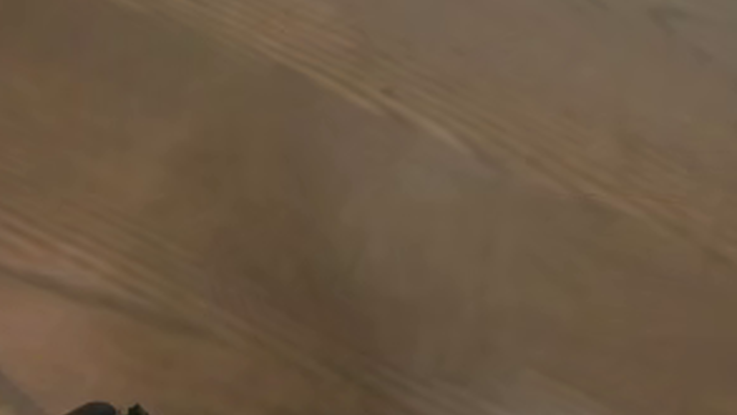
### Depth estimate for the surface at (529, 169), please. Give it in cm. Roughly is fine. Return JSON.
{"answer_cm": 52}

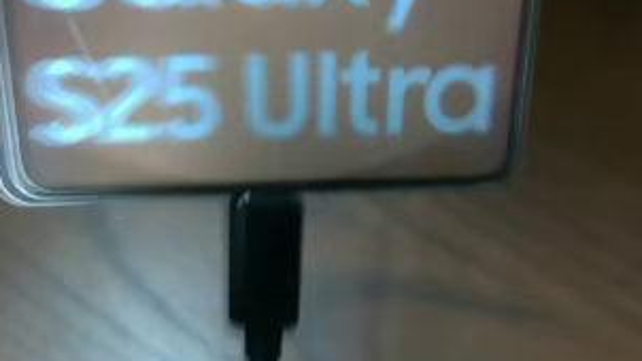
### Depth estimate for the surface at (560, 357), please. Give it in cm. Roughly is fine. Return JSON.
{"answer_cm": 25}

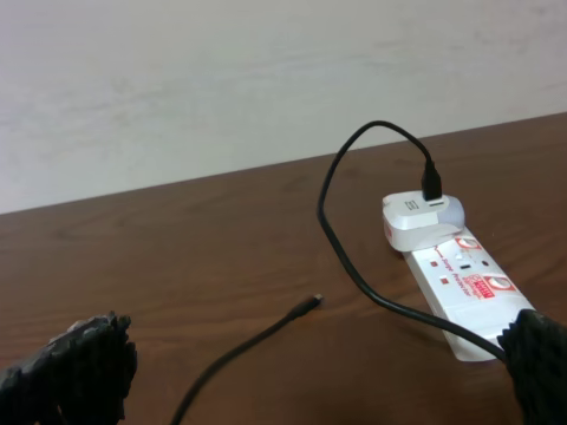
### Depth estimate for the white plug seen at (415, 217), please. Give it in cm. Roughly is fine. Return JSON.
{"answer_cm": 32}

